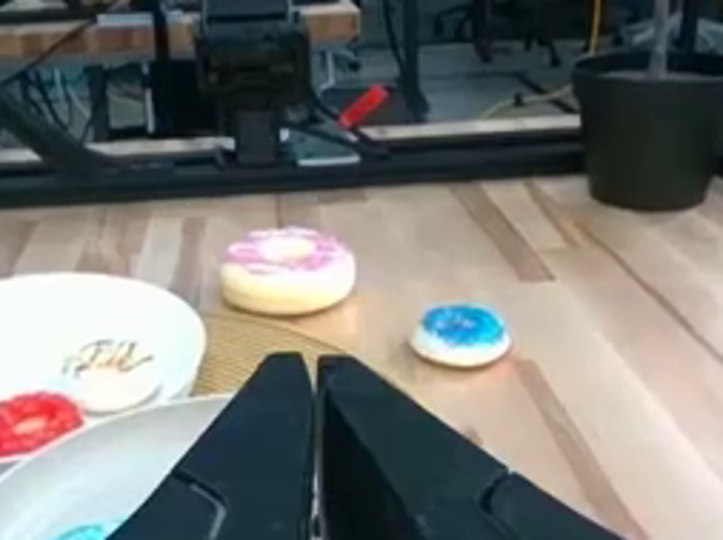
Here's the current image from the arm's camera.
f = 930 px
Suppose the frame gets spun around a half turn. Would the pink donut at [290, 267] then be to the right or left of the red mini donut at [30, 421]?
left

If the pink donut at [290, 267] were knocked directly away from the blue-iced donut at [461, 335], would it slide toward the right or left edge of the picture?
left

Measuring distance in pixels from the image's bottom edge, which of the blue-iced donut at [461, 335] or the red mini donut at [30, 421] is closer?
the red mini donut

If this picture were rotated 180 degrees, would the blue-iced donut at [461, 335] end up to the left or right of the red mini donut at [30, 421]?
left

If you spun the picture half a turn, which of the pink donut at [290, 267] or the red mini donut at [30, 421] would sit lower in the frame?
the pink donut

